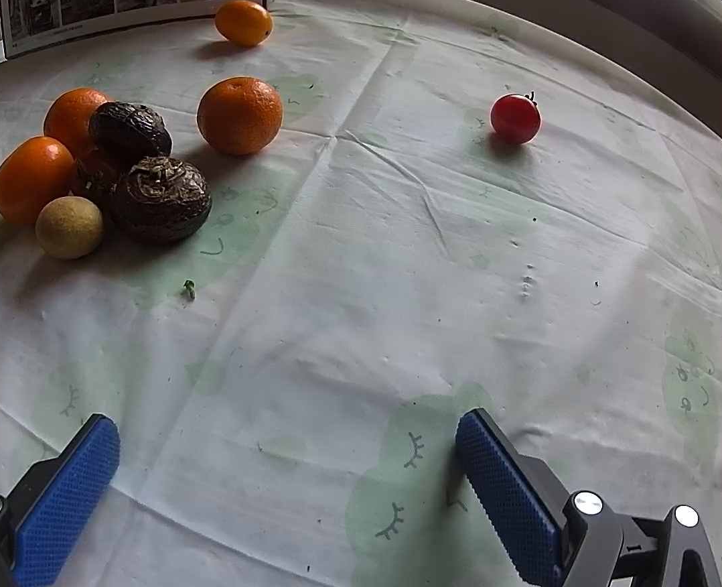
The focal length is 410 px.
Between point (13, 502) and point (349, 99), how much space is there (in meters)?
0.236

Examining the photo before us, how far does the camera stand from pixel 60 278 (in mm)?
127

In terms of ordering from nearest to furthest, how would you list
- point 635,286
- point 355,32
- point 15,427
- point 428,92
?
point 15,427
point 635,286
point 428,92
point 355,32

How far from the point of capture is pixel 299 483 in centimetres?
10.3

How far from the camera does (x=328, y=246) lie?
5.97 inches

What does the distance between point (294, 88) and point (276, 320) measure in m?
0.160

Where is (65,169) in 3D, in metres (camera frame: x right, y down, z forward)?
(-0.122, -0.054, 0.135)

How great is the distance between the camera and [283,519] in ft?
0.318

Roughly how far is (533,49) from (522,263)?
1.013 ft

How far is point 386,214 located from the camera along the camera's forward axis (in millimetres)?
166

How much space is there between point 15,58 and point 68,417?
1.396ft

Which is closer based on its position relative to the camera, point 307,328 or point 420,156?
point 307,328

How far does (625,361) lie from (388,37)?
0.288 metres

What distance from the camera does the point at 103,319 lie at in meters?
0.121

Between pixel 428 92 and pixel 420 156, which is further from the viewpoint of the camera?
pixel 428 92

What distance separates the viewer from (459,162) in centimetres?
19.6

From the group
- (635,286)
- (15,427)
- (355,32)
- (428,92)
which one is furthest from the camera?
(355,32)

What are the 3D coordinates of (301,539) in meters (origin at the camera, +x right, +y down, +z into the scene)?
(-0.013, 0.065, 0.095)

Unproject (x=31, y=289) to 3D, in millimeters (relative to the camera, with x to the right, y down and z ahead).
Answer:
(-126, -2, 122)

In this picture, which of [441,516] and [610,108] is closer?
[441,516]

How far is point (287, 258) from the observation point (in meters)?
0.146

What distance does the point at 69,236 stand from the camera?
4.77 inches

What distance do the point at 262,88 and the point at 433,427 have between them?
0.503ft
